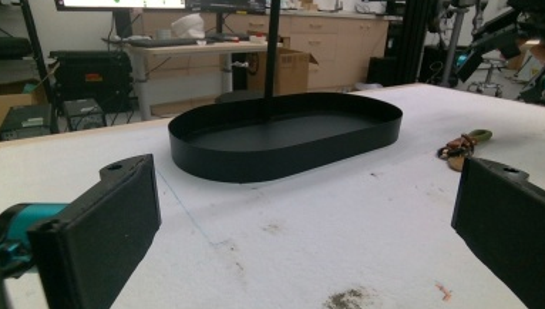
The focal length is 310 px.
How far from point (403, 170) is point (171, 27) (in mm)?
1849

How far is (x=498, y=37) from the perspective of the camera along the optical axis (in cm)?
37.7

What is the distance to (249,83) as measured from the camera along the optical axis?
8.158 ft

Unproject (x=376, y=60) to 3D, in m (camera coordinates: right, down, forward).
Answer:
(1.025, -0.928, 3.023)

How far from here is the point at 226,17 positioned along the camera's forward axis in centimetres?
225.4

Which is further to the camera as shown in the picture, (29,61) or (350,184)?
(29,61)

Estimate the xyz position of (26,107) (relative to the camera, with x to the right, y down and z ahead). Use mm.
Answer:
(-1180, -225, 1474)

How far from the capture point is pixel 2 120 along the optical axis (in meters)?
1.949

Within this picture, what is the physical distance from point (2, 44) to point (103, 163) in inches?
108.83

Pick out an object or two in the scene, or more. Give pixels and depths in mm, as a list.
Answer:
- distant keychain (464, 145): 343 mm
- tray (272, 163): 275 mm

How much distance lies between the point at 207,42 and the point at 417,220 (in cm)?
167.0

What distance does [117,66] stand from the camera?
2.406 m

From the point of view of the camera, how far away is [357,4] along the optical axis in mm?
3048

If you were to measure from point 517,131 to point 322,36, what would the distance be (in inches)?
99.78

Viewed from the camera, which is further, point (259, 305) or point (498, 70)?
point (498, 70)

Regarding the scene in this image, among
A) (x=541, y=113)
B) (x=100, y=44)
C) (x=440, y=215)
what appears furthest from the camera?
(x=100, y=44)

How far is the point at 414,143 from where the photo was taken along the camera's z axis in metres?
0.392

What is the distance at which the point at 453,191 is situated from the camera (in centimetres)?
27.6
